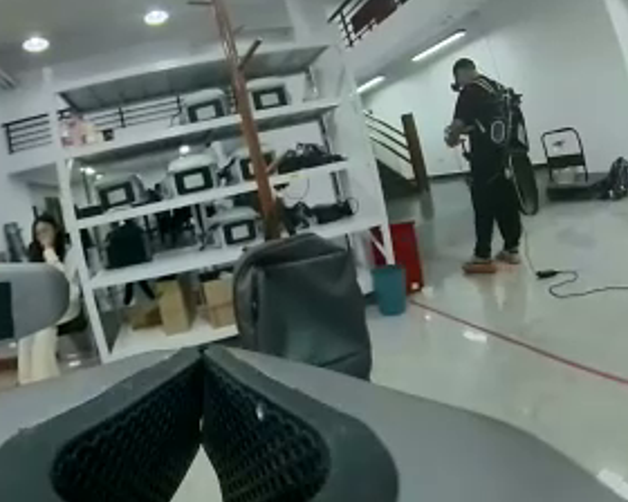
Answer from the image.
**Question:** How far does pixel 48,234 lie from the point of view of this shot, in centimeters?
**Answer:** Roughly 167.0 cm from the viewpoint.

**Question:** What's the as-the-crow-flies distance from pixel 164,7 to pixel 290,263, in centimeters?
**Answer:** Estimated: 247.1 cm.

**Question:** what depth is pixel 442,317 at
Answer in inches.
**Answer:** Estimated at 82.8 in.

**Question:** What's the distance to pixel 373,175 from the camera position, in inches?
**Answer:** 87.5 in from the camera.

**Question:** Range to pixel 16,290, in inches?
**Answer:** Depth: 3.5 in.

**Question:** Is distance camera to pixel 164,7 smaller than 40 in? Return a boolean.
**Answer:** False

